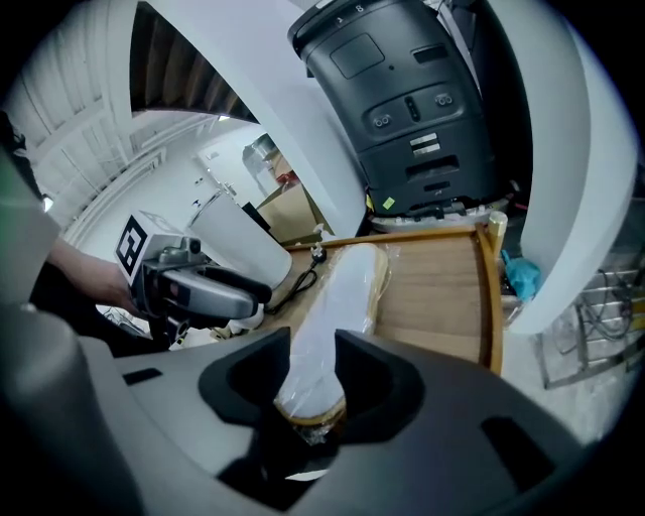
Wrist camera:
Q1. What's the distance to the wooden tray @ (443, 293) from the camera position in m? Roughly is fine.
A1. 0.15m.

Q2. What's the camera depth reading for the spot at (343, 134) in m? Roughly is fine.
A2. 0.78m.

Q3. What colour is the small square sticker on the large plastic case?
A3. The small sticker is yellow.

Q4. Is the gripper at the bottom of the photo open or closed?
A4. It is open.

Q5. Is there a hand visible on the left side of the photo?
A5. Yes, there is.

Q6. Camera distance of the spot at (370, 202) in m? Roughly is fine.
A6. 0.76m.

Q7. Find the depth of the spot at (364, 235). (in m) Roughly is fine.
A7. 0.87m.

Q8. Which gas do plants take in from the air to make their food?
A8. Plants take in carbon dioxide to make their food.

